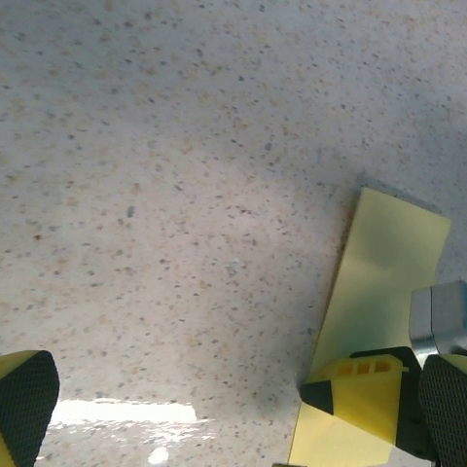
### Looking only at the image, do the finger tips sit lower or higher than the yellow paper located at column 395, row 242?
lower

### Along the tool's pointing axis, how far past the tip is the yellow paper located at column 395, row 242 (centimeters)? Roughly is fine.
approximately 17 centimeters

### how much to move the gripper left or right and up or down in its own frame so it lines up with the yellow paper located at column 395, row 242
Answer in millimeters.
113 millimeters right and 57 millimeters down

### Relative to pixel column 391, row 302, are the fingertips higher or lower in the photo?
lower

